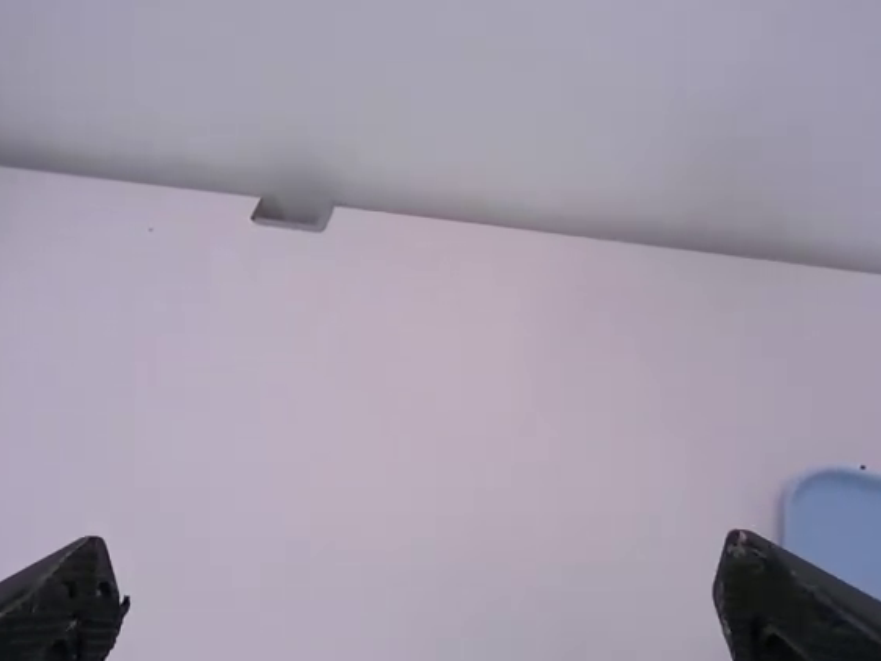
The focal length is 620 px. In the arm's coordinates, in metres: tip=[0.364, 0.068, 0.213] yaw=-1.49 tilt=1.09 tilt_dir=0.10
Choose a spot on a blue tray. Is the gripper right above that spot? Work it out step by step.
Blue tray: at (847, 517)
Spot straight below the gripper: below the picture
Error right in the picture ≈ 0.231 m
Error up in the picture ≈ 0.097 m
Picture right, in the arm's axes = (cos(yaw), sin(yaw)) = (cos(-1.49), sin(-1.49)) = (0.081, -0.997)
Picture up, in the arm's axes = (-sin(yaw), cos(yaw)) = (0.997, 0.081)
Move = error right × picture right + error up × picture up = 0.231 × (0.081, -0.997) + 0.097 × (0.997, 0.081) = (0.115, -0.222) m
Target = tip + move = (0.364, 0.068) + (0.115, -0.222) = (0.479, -0.154) m
Distance to move = √(0.115² + (-0.222)²) = 0.250 m
Lined up (within 0.02 m)? 0.250 ≥ 0.02, so no
